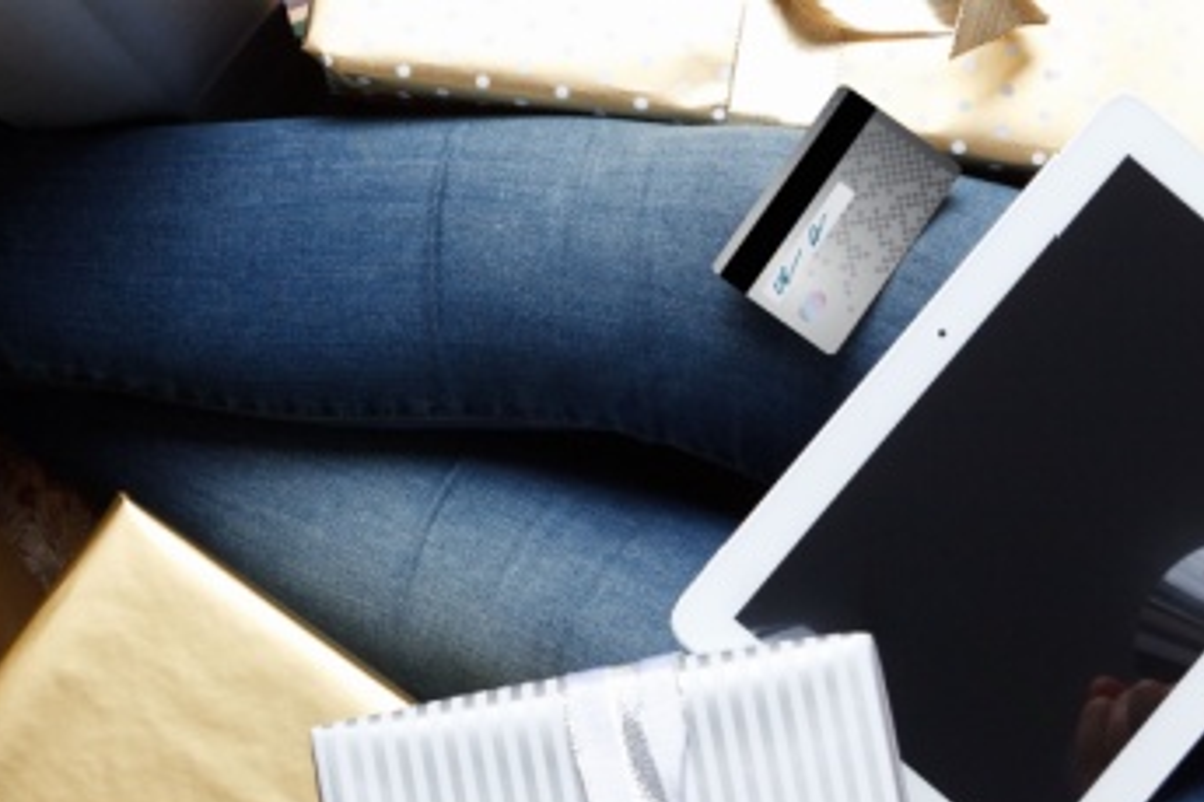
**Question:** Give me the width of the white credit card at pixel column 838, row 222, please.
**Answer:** 5.2 cm

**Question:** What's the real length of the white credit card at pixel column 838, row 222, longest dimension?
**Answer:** 8.1 cm

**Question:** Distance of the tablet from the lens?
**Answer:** 103.2 cm

